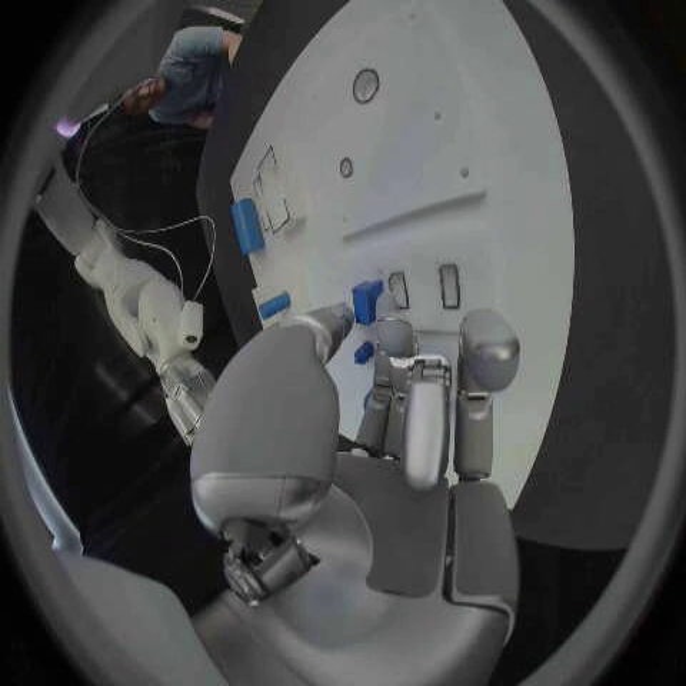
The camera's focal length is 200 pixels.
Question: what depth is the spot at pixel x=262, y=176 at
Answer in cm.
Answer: From the lens, the spot at pixel x=262, y=176 is about 17.5 centimetres away.

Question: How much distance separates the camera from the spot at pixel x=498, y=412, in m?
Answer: Relative to the camera, the spot at pixel x=498, y=412 sits at a depth of 0.120 metres.

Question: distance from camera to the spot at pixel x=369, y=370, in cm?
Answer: The spot at pixel x=369, y=370 is at a depth of 20.0 centimetres.

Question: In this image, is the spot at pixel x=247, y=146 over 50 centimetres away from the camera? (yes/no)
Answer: no

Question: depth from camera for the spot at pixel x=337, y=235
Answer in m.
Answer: From where the picture was taken, the spot at pixel x=337, y=235 is about 0.159 metres away.

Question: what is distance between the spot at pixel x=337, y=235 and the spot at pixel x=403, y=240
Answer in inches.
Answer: Measured point to point, the spot at pixel x=337, y=235 and the spot at pixel x=403, y=240 are 2.4 inches apart.

